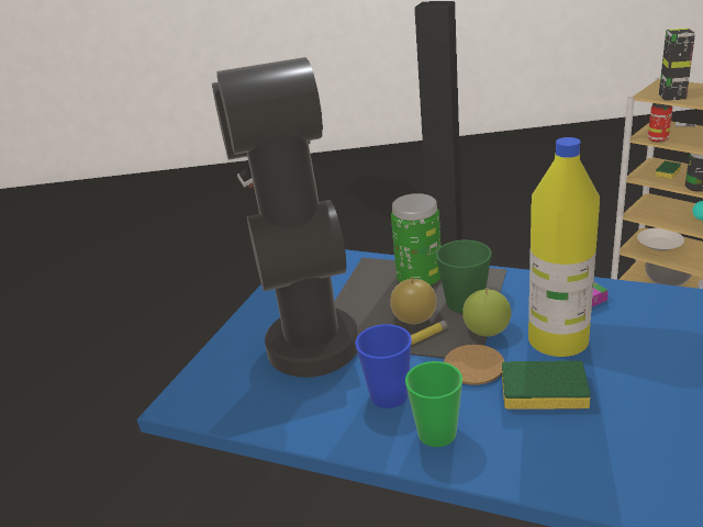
The bottle at (562, 255) lies at roughly 36.5 inches from the camera.
The range from the camera to the cup at (462, 278) is 42.6 inches.
Looking at the surface at (380, 474) and the coaster at (476, 363), the one further back is the coaster at (476, 363).
Of the pair the surface at (427, 258) and the surface at (51, 335), the one farther out is the surface at (51, 335).
From the camera, the surface at (519, 299) is more distant than the surface at (572, 331) by 6.3 inches.
